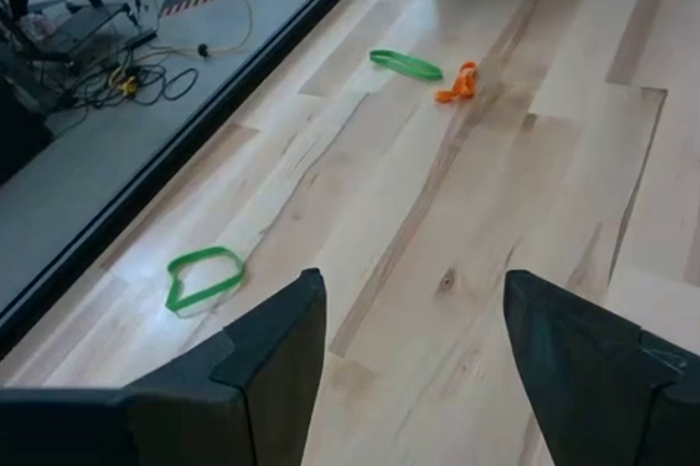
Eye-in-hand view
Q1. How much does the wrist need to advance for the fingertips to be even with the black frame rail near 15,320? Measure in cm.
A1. ~19.9 centimetres.

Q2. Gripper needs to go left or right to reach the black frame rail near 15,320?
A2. Left.

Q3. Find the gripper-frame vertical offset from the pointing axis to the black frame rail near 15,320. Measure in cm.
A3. Down by 14.1 centimetres.

